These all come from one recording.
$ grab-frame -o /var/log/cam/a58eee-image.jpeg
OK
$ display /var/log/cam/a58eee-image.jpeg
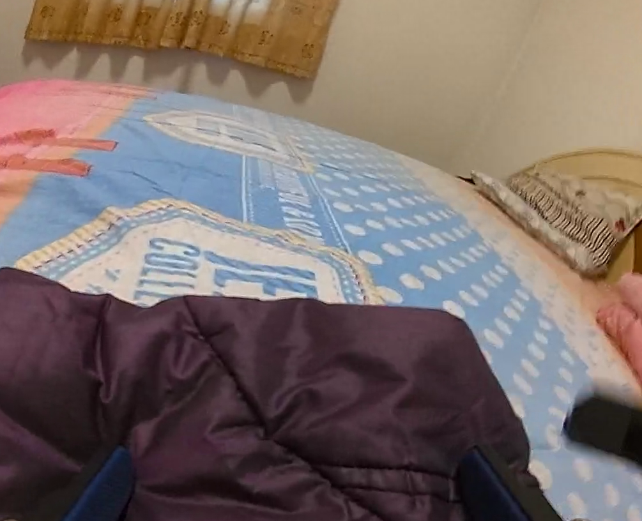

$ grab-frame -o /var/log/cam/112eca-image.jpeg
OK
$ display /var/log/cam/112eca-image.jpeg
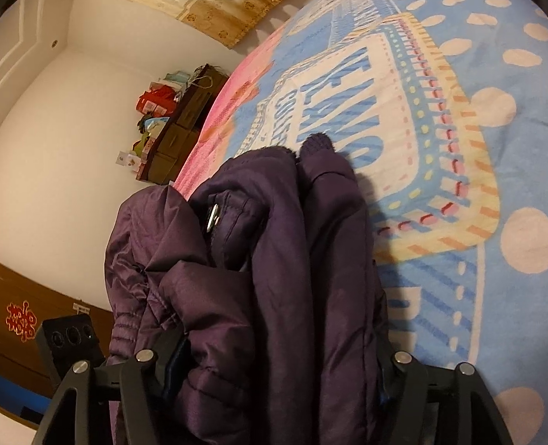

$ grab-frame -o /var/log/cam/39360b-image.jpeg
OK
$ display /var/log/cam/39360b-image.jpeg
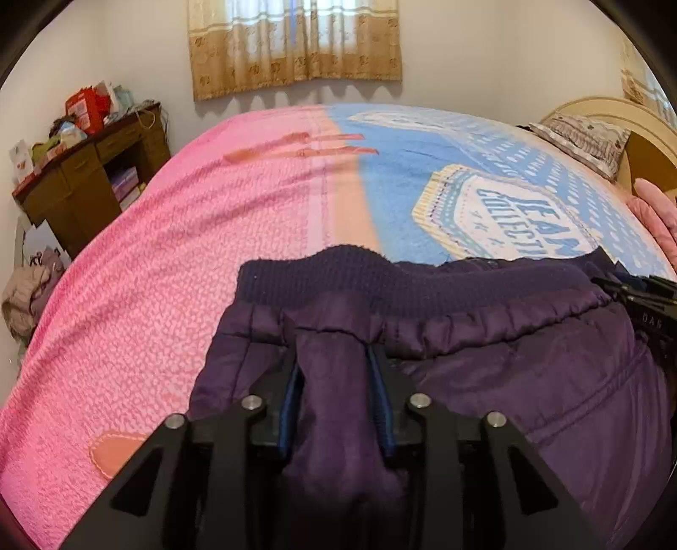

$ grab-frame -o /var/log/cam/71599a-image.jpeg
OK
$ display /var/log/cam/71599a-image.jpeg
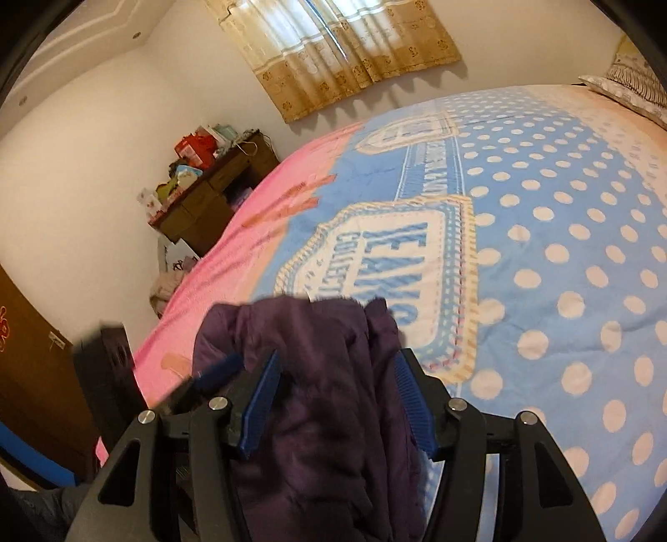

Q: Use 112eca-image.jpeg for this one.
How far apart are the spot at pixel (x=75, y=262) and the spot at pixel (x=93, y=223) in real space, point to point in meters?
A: approximately 0.361 metres
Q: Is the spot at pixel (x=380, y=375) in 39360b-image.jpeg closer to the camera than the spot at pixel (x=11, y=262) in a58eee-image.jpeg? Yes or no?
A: yes
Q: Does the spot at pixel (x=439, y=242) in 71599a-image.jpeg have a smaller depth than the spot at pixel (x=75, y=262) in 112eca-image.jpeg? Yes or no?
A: yes
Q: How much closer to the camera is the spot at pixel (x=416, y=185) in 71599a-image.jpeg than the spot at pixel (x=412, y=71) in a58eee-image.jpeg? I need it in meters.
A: 1.564 metres
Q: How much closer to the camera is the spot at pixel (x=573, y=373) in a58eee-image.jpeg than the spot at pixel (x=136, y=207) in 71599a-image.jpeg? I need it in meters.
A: 1.071 metres
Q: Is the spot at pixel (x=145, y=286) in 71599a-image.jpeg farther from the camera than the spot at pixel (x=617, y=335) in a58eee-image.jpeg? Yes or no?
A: yes
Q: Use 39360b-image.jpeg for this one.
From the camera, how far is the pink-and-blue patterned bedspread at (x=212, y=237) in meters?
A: approximately 0.227 metres
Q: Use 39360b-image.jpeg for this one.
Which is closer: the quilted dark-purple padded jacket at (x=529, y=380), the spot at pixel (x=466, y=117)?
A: the quilted dark-purple padded jacket at (x=529, y=380)
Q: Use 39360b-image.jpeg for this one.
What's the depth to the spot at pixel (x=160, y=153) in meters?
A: approximately 1.402 metres
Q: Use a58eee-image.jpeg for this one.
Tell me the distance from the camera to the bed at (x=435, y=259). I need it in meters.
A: approximately 0.577 metres
